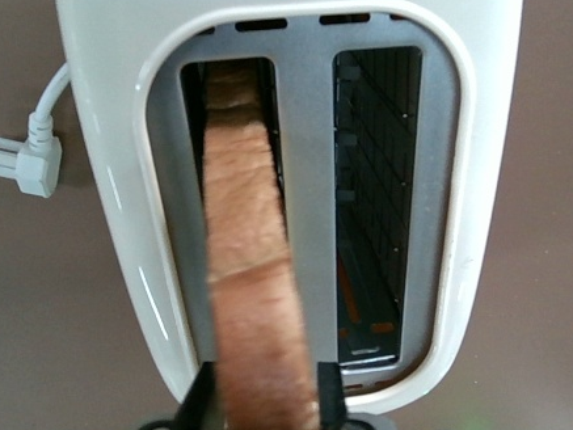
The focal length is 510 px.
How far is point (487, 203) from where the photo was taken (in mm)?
166

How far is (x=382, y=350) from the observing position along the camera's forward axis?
20.9cm

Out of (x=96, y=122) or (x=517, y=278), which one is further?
(x=517, y=278)

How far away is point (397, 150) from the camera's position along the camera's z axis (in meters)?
0.16

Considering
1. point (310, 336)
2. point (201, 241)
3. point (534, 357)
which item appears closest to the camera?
point (201, 241)

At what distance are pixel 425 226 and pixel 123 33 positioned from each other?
0.11 meters

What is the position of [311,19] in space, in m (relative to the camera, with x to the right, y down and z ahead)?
(0.007, -0.051, 0.130)

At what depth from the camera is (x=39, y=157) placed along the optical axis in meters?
0.29

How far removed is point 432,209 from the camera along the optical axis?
0.16 meters

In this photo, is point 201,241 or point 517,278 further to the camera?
point 517,278

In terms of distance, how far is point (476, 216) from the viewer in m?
0.17

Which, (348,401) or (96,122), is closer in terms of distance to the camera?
(96,122)

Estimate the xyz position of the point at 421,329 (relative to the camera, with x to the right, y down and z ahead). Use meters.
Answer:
(0.052, 0.044, 0.194)

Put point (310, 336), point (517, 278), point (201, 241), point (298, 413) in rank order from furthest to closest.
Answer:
point (517, 278) > point (310, 336) > point (201, 241) > point (298, 413)

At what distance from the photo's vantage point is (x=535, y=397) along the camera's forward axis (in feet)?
1.63

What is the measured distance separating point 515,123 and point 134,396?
14.43 inches

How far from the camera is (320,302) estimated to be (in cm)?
18.6

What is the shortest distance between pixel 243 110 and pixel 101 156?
0.139 feet

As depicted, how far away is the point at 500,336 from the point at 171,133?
39.4 cm

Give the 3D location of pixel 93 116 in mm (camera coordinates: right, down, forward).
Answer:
(-51, -26, 135)

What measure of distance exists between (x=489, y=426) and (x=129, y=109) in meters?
0.51

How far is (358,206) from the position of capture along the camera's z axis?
17.9 cm

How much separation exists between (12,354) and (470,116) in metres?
0.39
